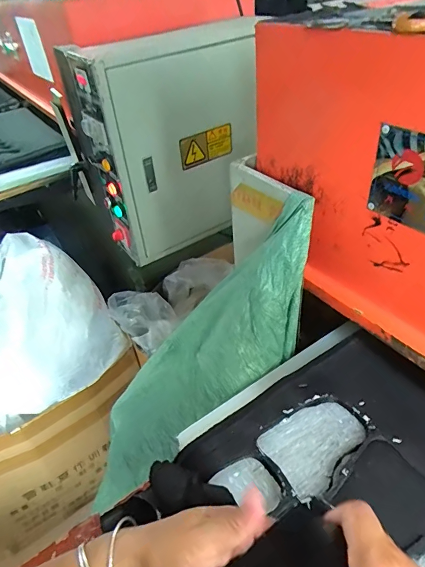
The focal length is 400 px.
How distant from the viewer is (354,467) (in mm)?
454

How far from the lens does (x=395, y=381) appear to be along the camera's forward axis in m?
0.531

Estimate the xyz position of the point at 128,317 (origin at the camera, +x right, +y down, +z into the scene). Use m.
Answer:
(-0.259, 0.106, 1.234)

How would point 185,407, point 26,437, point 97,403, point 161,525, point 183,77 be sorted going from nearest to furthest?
1. point 161,525
2. point 185,407
3. point 183,77
4. point 26,437
5. point 97,403

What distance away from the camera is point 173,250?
112.4 centimetres

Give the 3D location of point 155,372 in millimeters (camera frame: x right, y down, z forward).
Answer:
(-102, 160, 721)

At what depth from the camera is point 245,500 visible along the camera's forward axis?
28.2cm

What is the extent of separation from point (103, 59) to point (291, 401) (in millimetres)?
700

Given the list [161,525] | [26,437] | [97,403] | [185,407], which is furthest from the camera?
[97,403]

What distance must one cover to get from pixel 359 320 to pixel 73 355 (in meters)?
0.797

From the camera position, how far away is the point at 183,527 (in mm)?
294

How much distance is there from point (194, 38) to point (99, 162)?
34.3 cm

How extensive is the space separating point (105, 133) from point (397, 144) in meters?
0.647

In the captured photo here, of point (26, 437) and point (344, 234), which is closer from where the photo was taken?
point (344, 234)

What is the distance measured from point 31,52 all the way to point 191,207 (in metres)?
0.895

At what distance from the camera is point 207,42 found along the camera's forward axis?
0.836 m

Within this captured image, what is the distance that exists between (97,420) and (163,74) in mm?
948

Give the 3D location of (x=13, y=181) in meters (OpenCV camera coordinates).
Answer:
(-0.573, -0.294, 1.159)

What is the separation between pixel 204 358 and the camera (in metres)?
0.638

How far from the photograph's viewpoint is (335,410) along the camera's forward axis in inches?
20.25

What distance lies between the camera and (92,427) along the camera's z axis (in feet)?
3.921

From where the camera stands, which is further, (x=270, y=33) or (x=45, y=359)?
(x=45, y=359)

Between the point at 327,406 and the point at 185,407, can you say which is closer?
the point at 327,406
